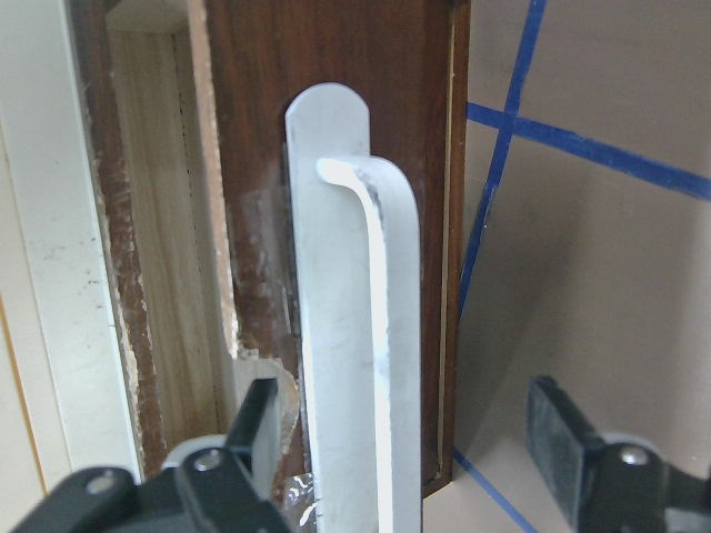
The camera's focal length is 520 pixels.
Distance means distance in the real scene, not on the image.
point (608, 22) distance from point (554, 433): 194 mm
point (529, 261) distance to camera: 293 mm
3D distance between point (361, 420) and point (452, 177): 181 mm
point (602, 57) distance from point (269, 350): 200 mm
more distant: point (361, 420) or point (554, 433): point (361, 420)
less depth (point (602, 57) vs point (452, 177)): point (602, 57)
